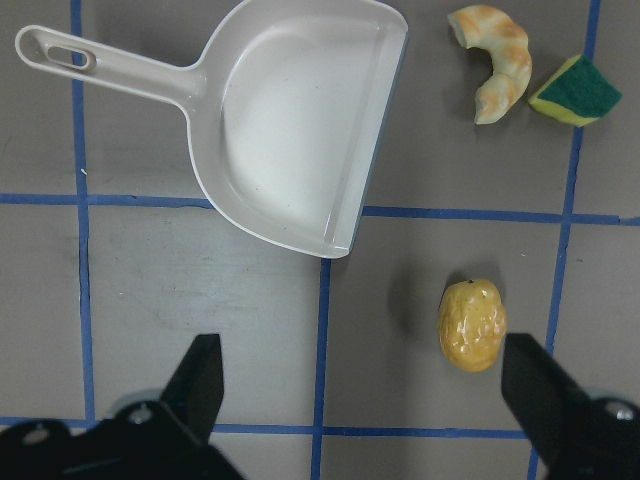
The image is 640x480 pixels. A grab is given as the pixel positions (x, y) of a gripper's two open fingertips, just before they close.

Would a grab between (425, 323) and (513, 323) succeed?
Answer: Yes

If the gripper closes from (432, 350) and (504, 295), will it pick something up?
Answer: Yes

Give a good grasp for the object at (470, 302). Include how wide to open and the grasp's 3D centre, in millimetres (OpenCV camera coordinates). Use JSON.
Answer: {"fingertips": [[428, 322], [509, 319]], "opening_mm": 81, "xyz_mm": [144, 82, 460]}

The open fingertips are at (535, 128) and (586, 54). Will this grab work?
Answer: Yes

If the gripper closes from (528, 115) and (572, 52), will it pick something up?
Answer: Yes

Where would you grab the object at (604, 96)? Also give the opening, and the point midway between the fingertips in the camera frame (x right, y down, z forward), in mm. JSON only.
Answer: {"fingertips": [[534, 72], [602, 131]], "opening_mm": 90, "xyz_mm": [242, -136, 458]}

